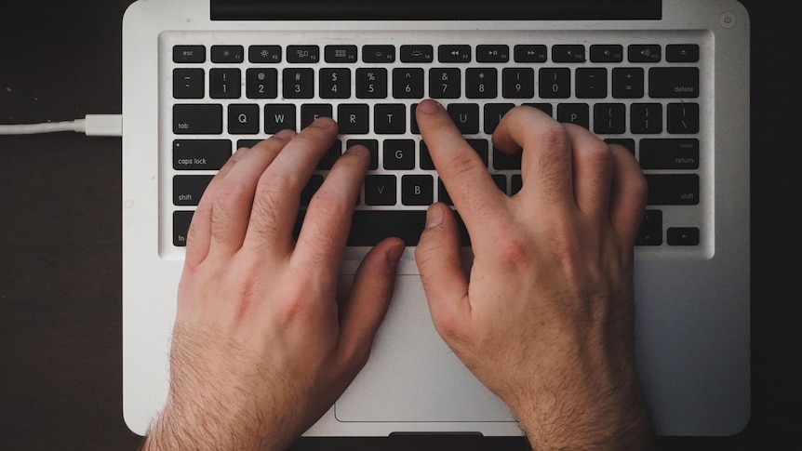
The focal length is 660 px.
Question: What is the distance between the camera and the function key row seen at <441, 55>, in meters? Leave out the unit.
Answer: 0.343

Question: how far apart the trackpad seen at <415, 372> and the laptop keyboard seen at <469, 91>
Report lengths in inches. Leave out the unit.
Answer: 5.9

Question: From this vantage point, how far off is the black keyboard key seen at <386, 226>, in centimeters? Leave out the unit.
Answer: 34.1

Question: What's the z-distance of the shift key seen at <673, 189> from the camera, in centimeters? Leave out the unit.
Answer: 34.4

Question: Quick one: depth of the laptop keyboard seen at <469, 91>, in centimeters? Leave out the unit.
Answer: 34.3

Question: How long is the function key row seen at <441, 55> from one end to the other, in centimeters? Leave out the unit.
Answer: 27.2

